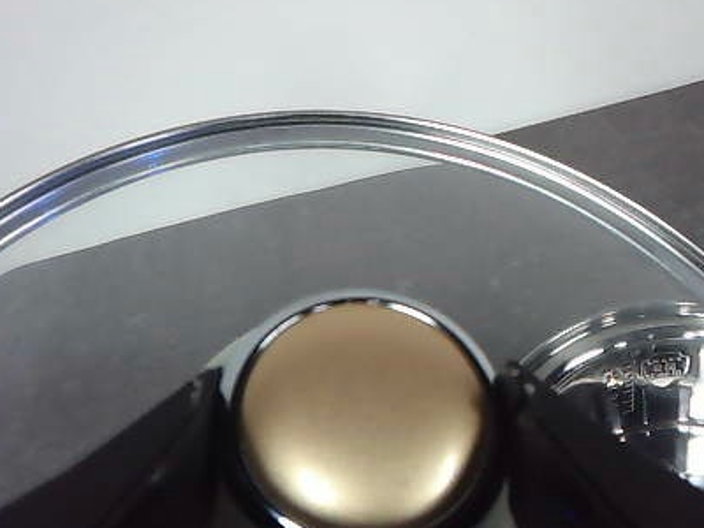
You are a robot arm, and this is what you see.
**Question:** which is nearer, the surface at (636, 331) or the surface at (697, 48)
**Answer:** surface at (636, 331)

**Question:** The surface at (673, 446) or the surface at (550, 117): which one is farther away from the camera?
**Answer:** surface at (550, 117)

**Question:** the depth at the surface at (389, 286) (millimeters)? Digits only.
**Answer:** 733

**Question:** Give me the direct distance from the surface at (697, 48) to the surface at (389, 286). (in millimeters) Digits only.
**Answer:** 410

